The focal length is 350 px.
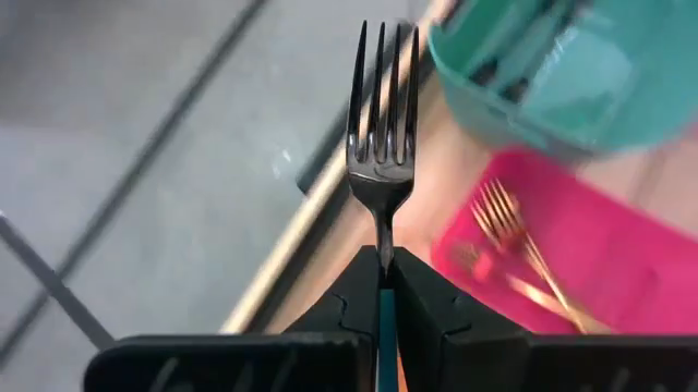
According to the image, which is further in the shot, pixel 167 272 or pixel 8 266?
pixel 8 266

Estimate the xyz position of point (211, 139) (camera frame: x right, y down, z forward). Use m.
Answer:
(-0.580, -0.245, 1.450)

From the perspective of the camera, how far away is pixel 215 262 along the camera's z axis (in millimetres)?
1326

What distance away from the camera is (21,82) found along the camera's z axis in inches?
70.29

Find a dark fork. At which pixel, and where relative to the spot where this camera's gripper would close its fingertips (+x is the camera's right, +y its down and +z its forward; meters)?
[381,172], offset (-0.002, -0.027, -0.008)

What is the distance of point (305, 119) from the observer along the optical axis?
1367 mm

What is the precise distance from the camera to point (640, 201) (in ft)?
1.057

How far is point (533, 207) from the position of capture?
0.339m

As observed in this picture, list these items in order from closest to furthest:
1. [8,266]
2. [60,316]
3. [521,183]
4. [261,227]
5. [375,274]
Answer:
[375,274] < [521,183] < [261,227] < [60,316] < [8,266]

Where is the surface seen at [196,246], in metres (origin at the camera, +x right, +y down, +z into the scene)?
(-0.599, 0.182, 1.358)

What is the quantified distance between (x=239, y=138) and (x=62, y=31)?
1259mm

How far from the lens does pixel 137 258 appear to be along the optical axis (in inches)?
55.47

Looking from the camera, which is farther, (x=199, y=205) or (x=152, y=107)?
(x=152, y=107)

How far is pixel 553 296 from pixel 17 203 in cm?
217.6

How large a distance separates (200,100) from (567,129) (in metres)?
1.487

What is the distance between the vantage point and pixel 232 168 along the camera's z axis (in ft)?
4.582

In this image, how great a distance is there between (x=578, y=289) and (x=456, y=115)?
19.5 centimetres

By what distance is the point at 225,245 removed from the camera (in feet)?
4.371
